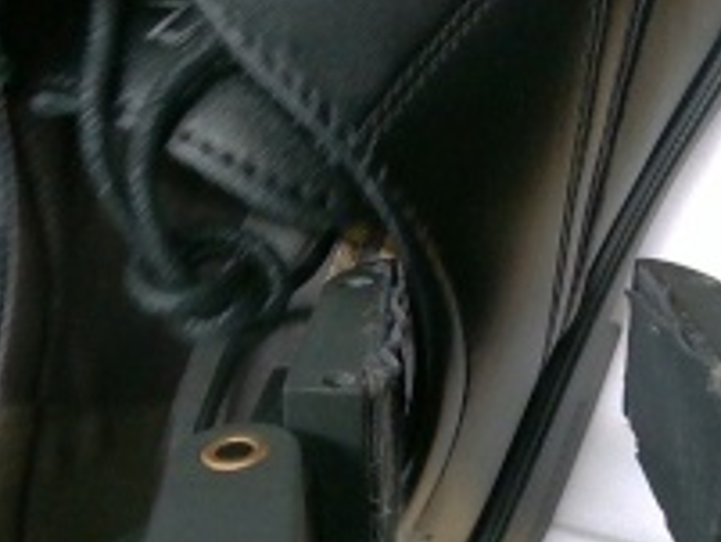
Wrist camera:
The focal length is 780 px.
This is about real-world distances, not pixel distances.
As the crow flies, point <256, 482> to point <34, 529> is 10.3 centimetres.
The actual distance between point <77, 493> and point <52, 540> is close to 0.9 centimetres.
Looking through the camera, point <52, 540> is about 15.5 centimetres away.
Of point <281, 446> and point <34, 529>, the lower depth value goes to point <281, 446>.
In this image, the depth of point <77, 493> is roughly 15.9 centimetres.
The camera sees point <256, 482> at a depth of 6.9 centimetres.
